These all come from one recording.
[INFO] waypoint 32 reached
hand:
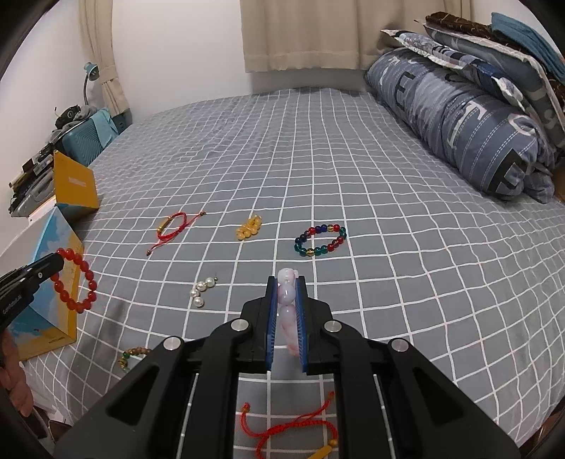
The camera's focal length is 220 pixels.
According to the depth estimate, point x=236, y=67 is 86.7cm from the camera.
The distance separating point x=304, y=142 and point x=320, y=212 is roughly 33.1cm.
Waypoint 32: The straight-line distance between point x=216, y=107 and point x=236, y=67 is 25.0cm.
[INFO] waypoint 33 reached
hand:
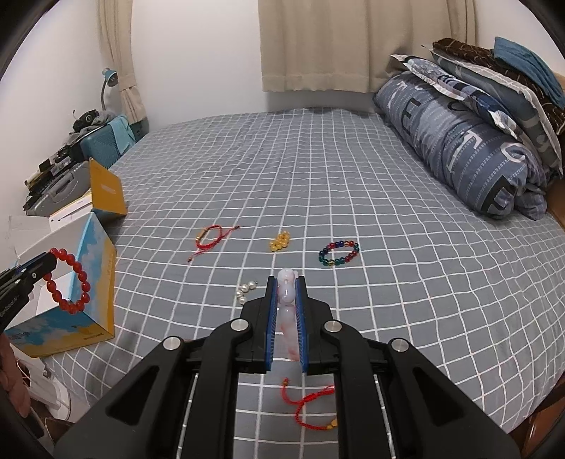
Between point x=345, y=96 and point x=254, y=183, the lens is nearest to point x=254, y=183.
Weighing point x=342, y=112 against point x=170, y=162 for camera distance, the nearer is point x=170, y=162.
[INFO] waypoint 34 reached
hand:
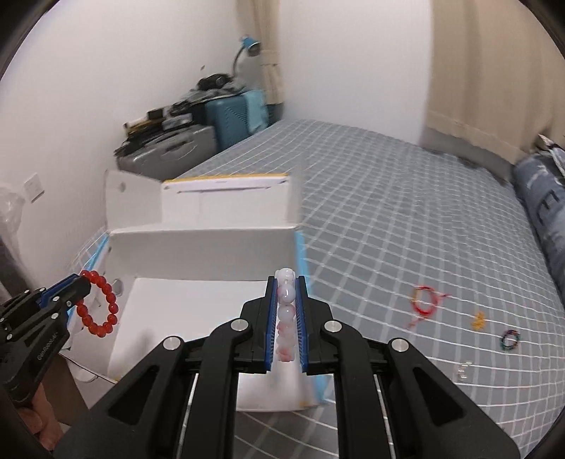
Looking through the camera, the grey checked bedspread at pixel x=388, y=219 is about 55.3cm away.
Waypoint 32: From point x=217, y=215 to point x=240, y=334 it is 31.5cm.
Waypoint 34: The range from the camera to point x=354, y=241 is 47.5cm.
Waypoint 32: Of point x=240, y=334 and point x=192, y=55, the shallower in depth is point x=240, y=334.
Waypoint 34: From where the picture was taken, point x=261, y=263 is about 34.9cm away.
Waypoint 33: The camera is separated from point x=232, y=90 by 100.8cm.
